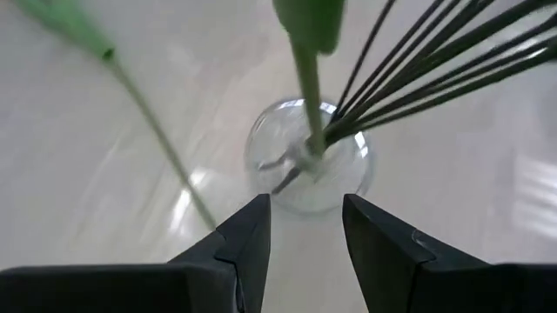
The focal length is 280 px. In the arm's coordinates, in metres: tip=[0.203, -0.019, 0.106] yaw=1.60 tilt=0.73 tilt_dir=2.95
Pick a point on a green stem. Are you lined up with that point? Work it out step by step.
Green stem: at (115, 66)
Where the gripper would land if it went straight down: (266, 235)
Error right in the image ≈ -0.129 m
Error up in the image ≈ 0.132 m
Image right, in the arm's axes = (cos(yaw), sin(yaw)) = (cos(1.60), sin(1.60)) = (-0.029, 1.000)
Image up, in the arm's axes = (-sin(yaw), cos(yaw)) = (-1.000, -0.029)
Move = error right · image right + error up · image up = -0.129 · (-0.029, 1.000) + 0.132 · (-1.000, -0.029) = (-0.128, -0.133) m
New position = tip + move = (0.203, -0.019) + (-0.128, -0.133) = (0.075, -0.152) m
Distance to move = √((-0.128)² + (-0.133)²) = 0.185 m
Lined up (within 0.02 m)? 0.185 ≥ 0.02, so no
